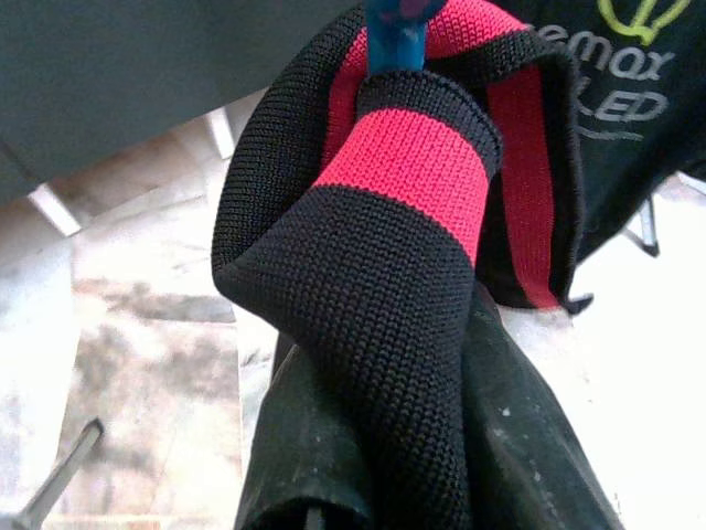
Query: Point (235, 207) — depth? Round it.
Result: Roughly 3 inches.
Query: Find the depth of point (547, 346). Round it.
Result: Roughly 32 inches.
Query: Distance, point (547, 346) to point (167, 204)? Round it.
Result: Roughly 33 inches.
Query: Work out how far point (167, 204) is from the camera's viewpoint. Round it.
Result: Roughly 39 inches.
